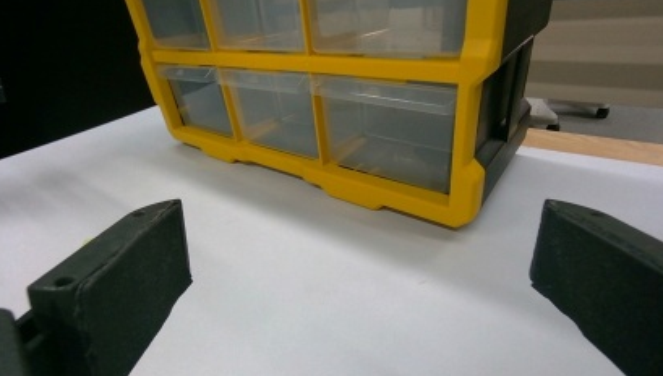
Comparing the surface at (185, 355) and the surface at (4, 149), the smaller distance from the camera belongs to the surface at (185, 355).
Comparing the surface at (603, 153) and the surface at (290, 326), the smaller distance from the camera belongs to the surface at (290, 326).
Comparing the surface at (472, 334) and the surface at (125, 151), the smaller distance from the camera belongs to the surface at (472, 334).
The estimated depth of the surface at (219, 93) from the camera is 37.1 cm.
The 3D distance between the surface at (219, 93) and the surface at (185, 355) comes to 26.7 cm.
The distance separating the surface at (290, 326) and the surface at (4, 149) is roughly 148.9 cm.
